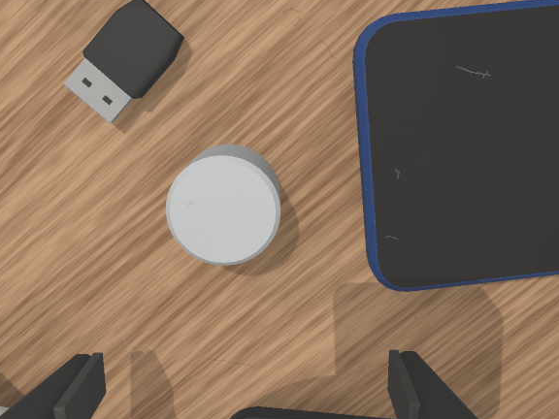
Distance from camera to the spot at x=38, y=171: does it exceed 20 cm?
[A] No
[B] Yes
[A]
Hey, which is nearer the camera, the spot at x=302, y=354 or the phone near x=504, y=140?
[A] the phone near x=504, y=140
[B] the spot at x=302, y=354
[A]
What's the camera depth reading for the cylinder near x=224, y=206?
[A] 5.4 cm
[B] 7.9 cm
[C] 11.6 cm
[C]
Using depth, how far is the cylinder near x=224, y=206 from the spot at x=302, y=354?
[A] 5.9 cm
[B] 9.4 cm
[A]
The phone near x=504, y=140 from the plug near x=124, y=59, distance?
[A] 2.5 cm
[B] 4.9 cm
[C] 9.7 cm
[C]
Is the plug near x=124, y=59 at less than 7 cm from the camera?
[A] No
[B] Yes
[A]
